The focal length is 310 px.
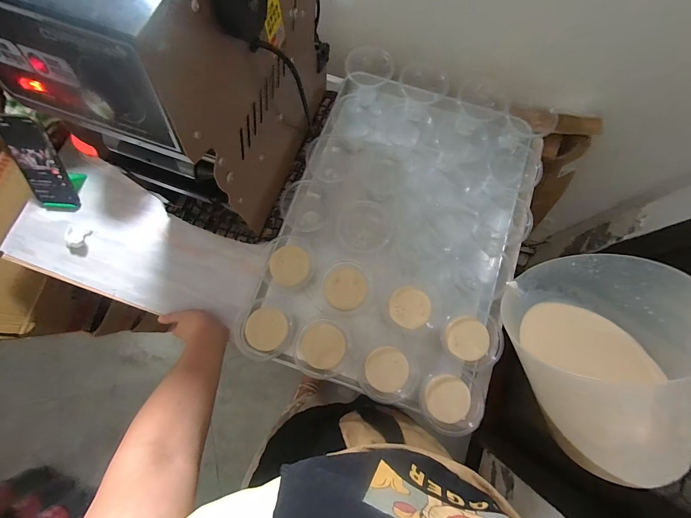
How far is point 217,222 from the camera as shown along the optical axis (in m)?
0.595

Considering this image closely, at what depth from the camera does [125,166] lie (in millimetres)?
445

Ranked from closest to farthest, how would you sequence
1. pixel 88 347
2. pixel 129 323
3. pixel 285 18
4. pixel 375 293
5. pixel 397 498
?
pixel 397 498 → pixel 285 18 → pixel 375 293 → pixel 129 323 → pixel 88 347

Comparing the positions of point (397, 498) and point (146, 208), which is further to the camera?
point (146, 208)

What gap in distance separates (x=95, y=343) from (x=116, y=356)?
9.4 centimetres

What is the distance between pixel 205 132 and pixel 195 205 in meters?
0.332

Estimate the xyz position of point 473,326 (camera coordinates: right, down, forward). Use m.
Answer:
(0.207, 0.109, 0.494)

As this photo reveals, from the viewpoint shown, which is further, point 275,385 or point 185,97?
point 275,385

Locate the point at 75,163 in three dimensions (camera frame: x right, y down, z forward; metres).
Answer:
(-0.521, -0.185, 0.590)

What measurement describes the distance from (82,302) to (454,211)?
90.7cm

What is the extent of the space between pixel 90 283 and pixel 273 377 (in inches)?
31.25

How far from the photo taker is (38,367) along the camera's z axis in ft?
3.923

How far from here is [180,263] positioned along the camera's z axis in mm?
590

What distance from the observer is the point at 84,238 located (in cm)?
58.7

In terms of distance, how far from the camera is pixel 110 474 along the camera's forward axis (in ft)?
0.924

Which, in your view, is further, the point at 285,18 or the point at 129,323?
the point at 129,323

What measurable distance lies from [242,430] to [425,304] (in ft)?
3.405

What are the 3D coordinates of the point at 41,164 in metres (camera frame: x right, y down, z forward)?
(-0.546, -0.170, 0.549)

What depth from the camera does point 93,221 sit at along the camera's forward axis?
60.1 centimetres

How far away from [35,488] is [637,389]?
1626 millimetres

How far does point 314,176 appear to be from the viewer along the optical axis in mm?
604

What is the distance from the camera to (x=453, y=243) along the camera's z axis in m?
0.591

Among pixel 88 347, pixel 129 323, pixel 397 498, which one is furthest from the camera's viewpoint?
pixel 88 347
